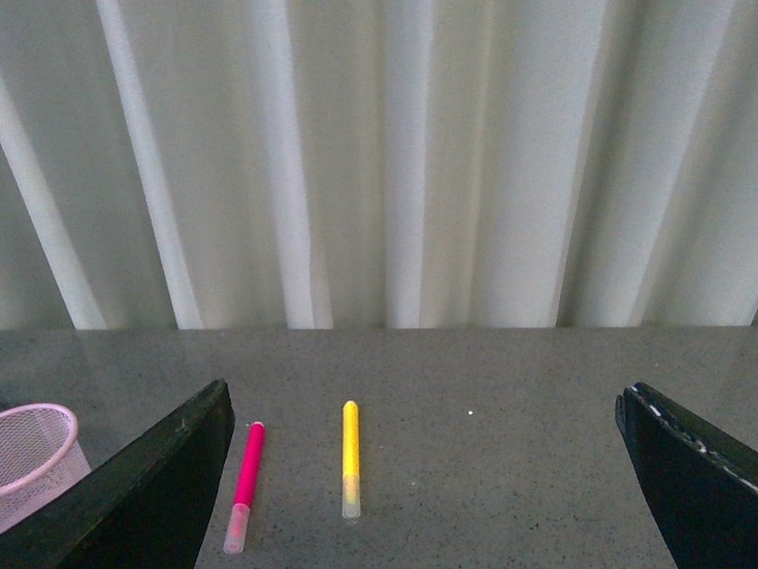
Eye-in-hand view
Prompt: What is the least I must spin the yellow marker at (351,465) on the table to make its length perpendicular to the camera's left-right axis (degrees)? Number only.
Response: 2

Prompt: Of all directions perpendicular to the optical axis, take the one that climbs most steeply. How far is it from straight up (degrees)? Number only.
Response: 27

